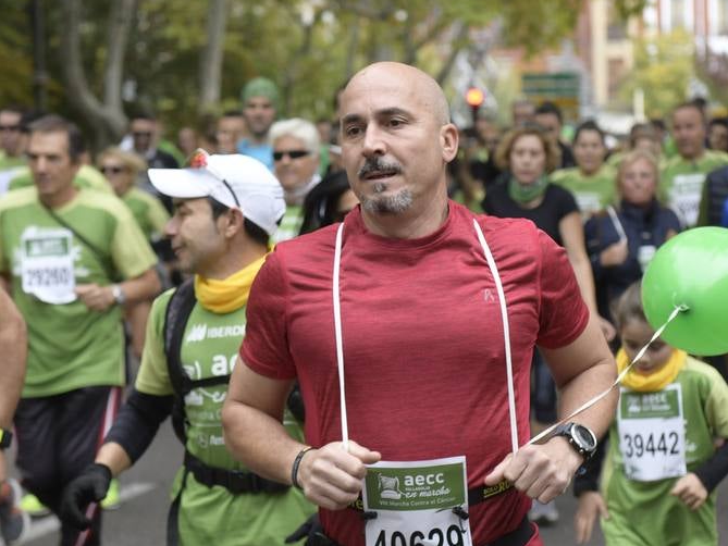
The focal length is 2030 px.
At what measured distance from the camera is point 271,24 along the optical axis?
1937 inches

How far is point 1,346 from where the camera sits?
548cm

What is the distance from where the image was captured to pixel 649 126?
17122mm

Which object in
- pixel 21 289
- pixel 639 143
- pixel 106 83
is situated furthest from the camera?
pixel 106 83

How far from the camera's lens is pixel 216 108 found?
29531mm

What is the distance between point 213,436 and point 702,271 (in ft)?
4.90

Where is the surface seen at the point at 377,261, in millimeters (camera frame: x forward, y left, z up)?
(4072, -26, 23)

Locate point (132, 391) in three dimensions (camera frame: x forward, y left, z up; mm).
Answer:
(5575, 636, -324)

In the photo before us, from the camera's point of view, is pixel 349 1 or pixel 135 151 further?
pixel 349 1

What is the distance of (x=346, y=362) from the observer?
4.00 metres

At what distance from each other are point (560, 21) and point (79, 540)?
128ft

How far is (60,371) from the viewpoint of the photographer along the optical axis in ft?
29.5

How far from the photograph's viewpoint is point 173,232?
212 inches

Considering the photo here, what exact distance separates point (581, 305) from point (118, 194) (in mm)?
10021

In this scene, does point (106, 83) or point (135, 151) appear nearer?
point (135, 151)

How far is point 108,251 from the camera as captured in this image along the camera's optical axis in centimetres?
916

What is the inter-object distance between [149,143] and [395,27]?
2458 cm

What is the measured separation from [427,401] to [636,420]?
2.59 m

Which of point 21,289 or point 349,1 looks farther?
point 349,1

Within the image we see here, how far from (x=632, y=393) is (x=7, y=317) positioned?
2113 mm

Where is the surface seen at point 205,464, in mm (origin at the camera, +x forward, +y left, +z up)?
(5376, 421, -509)

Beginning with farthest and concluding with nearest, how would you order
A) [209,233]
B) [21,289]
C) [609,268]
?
[609,268] → [21,289] → [209,233]

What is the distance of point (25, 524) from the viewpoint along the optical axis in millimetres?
10505
